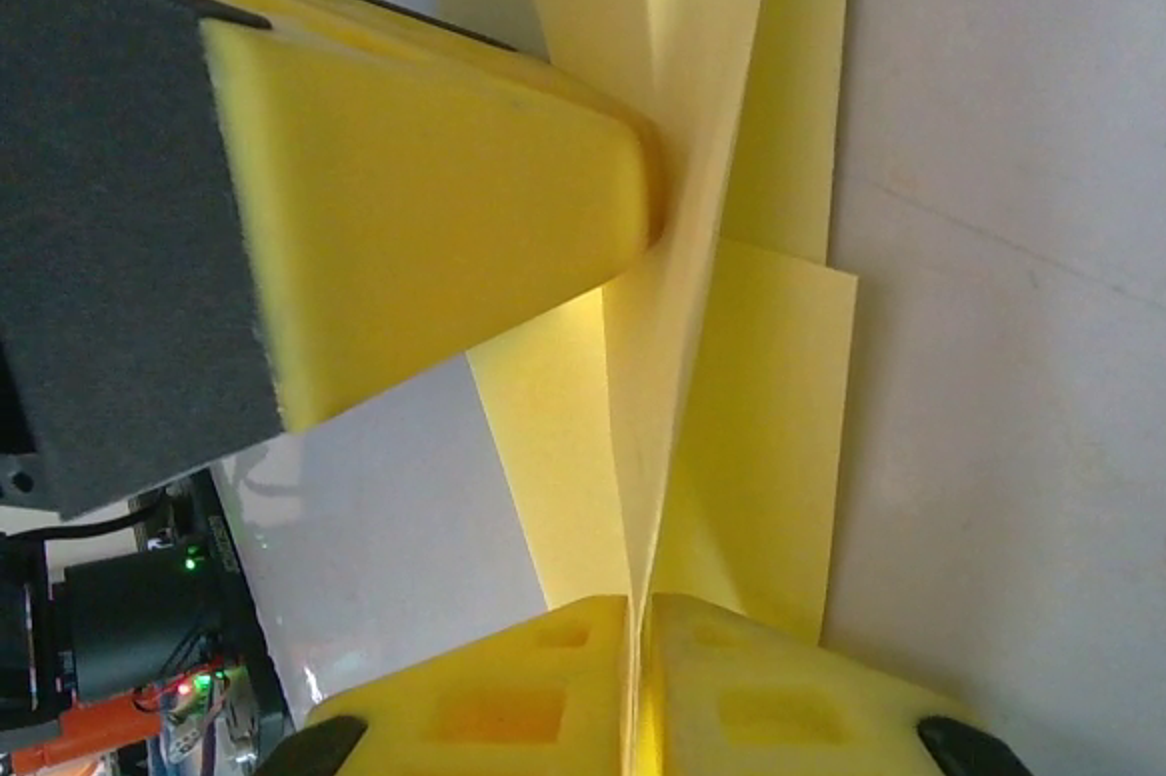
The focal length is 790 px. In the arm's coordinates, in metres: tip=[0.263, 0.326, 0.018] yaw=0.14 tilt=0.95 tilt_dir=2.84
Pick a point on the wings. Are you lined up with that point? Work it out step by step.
Wings: at (773, 453)
Spot straight below the gripper: (706, 611)
Offset right in the picture ≈ 0.011 m
Offset up in the picture ≈ 0.023 m
Picture right, in the arm's axes = (cos(yaw), sin(yaw)) = (cos(0.14), sin(0.14)) = (0.990, 0.140)
Picture up, in the arm's axes = (-sin(yaw), cos(yaw)) = (-0.140, 0.990)
Move = offset right * picture right + offset up * picture up = 0.011 * (0.990, 0.140) + 0.023 * (-0.140, 0.990) = (0.008, 0.024) m
Target = tip + move = (0.263, 0.326) + (0.008, 0.024) = (0.271, 0.350) m
Distance to move = sqrt(0.008^2 + 0.024^2) = 0.025 m
Lined up (within 0.02 m)? 0.025 >= 0.02, so no
